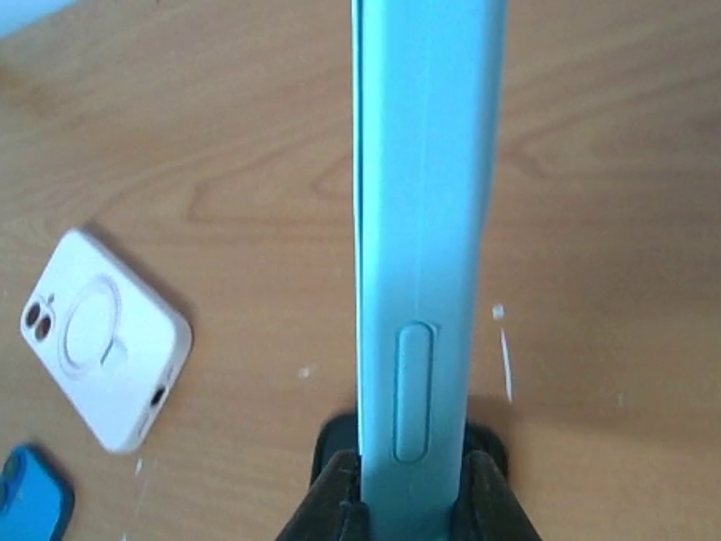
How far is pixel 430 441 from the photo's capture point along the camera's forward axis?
0.069 metres

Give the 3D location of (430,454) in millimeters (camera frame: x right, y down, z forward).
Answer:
(8, 20, 69)

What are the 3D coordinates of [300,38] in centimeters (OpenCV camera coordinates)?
(-3.2, -12.5, 33.8)

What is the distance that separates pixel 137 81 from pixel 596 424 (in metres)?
0.374

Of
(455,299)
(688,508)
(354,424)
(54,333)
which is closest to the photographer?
(455,299)

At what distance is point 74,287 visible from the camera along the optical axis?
37.9 centimetres

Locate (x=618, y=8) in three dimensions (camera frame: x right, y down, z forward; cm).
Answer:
(9.7, -9.9, 22.6)

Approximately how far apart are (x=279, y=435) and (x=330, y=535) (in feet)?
0.675

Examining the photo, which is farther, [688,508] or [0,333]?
[0,333]

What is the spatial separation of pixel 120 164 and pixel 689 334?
0.356 metres

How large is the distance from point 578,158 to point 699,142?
0.040m

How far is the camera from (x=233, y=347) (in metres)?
0.301

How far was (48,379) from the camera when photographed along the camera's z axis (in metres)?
0.392

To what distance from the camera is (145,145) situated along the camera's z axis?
0.401 m

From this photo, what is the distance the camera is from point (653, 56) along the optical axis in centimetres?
21.3

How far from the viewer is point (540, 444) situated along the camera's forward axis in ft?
0.657

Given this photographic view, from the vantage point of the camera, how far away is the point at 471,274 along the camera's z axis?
6.2 cm

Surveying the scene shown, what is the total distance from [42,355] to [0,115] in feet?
0.954

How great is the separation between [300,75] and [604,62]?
6.40 inches

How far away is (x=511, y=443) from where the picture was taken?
0.206 m

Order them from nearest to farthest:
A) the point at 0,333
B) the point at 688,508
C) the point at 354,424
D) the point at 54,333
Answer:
the point at 688,508 < the point at 354,424 < the point at 54,333 < the point at 0,333

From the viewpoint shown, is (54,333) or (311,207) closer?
(311,207)

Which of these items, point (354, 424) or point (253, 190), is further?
point (253, 190)
